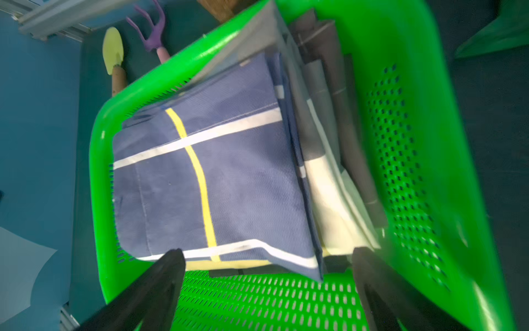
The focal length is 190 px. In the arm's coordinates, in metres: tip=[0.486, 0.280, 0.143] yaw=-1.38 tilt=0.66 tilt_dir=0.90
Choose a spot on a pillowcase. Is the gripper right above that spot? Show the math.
Pillowcase: pixel (214, 178)
Going straight down, the gripper lands at: (291, 236)
Gap right in the picture ≈ -0.072 m
Gap up in the picture ≈ 0.036 m
Picture right, in the arm's axes = (cos(yaw), sin(yaw)) = (cos(-1.38), sin(-1.38)) = (0.190, -0.982)
Picture up, in the arm's axes = (-sin(yaw), cos(yaw)) = (0.982, 0.190)
Move = gap right · picture right + gap up · picture up = -0.072 · (0.190, -0.982) + 0.036 · (0.982, 0.190) = (0.022, 0.078) m
Goal = tip + move = (0.486, 0.280) + (0.022, 0.078) = (0.508, 0.358) m
Length of the move = √(0.022² + 0.078²) = 0.081 m
Lined up (within 0.02 m)? 0.081 ≥ 0.02, so no
